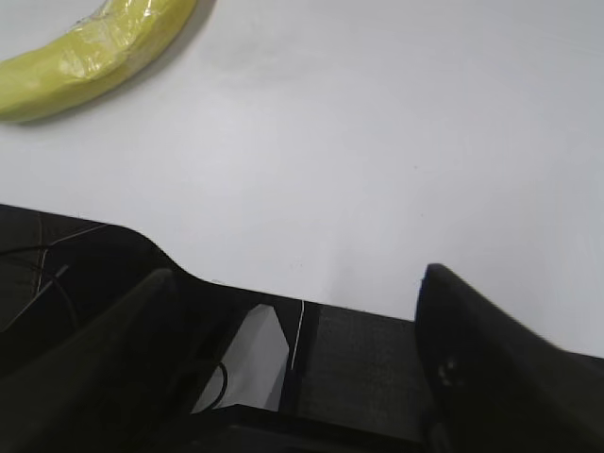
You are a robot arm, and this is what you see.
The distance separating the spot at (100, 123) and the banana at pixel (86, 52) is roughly 4.4 centimetres.
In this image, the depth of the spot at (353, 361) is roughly 101.1 centimetres.
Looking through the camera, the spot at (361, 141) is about 26.9 centimetres away.
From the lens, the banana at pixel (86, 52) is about 25.1 centimetres away.
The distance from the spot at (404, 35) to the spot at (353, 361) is 86.3 centimetres.
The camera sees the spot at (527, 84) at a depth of 26.1 centimetres.
